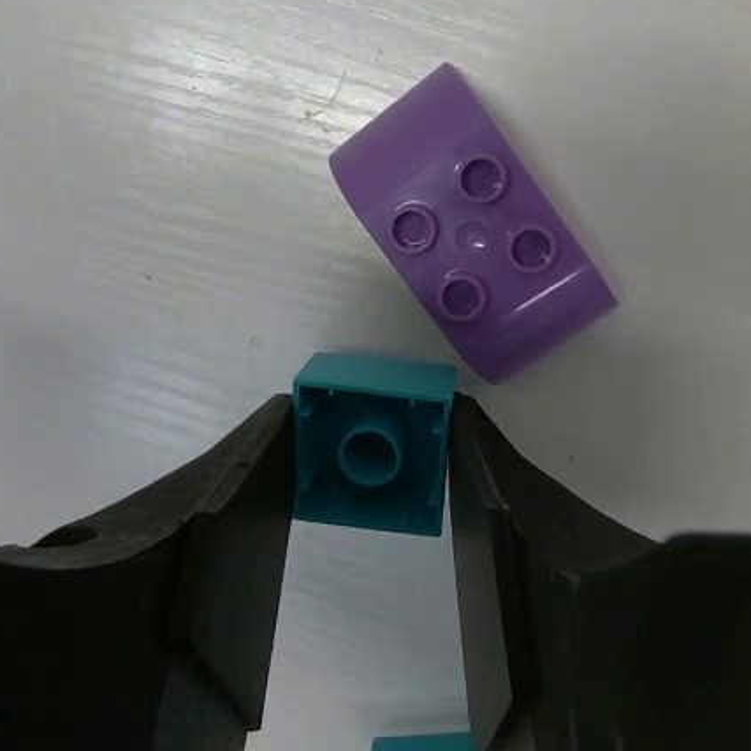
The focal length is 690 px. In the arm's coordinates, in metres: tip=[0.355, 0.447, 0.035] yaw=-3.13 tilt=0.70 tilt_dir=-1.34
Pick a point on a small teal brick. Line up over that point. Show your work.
Small teal brick: at (373, 465)
Where the gripper would land: (372, 412)
Error right in the picture ≈ 0.003 m
Error up in the picture ≈ -0.006 m
Picture right, in the arm's axes = (cos(yaw), sin(yaw)) = (cos(-3.13), sin(-3.13)) = (-1.000, -0.012)
Picture up, in the arm's axes = (-sin(yaw), cos(yaw)) = (0.012, -1.000)
Move = error right × picture right + error up × picture up = 0.003 × (-1.000, -0.012) + (-0.006) × (0.012, -1.000) = (-0.003, 0.006) m
Goal = tip + move = (0.355, 0.447) + (-0.003, 0.006) = (0.352, 0.453) m
Distance to move = √((-0.003)² + 0.006²) = 0.007 m
Lined up before the move (within 0.02 m)? 0.007 < 0.02, so yes
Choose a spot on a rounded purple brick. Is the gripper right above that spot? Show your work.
Rounded purple brick: at (475, 247)
Where the gripper would land: (372, 412)
Error right in the picture ≈ 0.021 m
Error up in the picture ≈ 0.037 m
Picture right, in the arm's axes = (cos(yaw), sin(yaw)) = (cos(-3.13), sin(-3.13)) = (-1.000, -0.012)
Picture up, in the arm's axes = (-sin(yaw), cos(yaw)) = (0.012, -1.000)
Move = error right × picture right + error up × picture up = 0.021 × (-1.000, -0.012) + 0.037 × (0.012, -1.000) = (-0.021, -0.037) m
Goal = tip + move = (0.355, 0.447) + (-0.021, -0.037) = (0.334, 0.410) m
Distance to move = √((-0.021)² + (-0.037)²) = 0.043 m
Lined up (within 0.02 m)? 0.043 ≥ 0.02, so no
